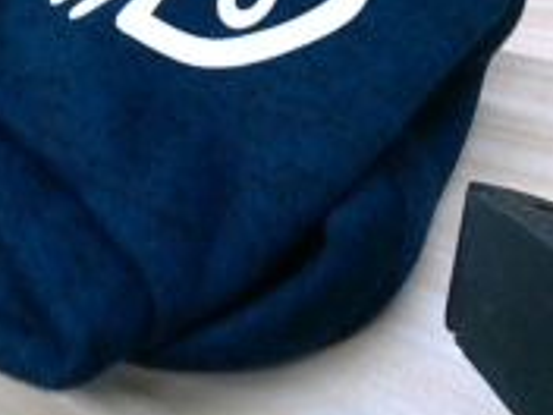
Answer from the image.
In the real scene, pixel (463, 86) and pixel (168, 407) are separated by 12.1 centimetres, point to point.
In the real scene, pixel (256, 410) and pixel (205, 14) are separated by 11.5 centimetres, point to point.
In the real scene, pixel (133, 278) and pixel (432, 381) are separated by 7.6 centimetres, point to point.
Of the two, pixel (205, 14) and pixel (432, 381), the farther is pixel (205, 14).
Pixel (256, 410) sits 17.4 centimetres from the camera.
Between pixel (133, 278) and pixel (381, 4), the one closer to the camera is pixel (133, 278).
